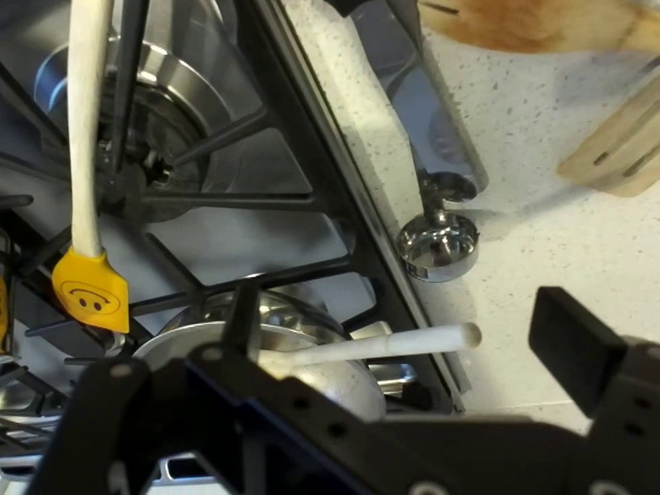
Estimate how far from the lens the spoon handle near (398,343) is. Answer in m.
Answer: 0.276
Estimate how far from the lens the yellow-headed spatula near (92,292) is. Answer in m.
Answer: 0.398
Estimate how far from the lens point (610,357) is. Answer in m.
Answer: 0.128
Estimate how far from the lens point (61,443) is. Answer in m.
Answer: 0.085
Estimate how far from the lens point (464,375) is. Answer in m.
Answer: 0.547
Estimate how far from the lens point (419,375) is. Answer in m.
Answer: 0.477
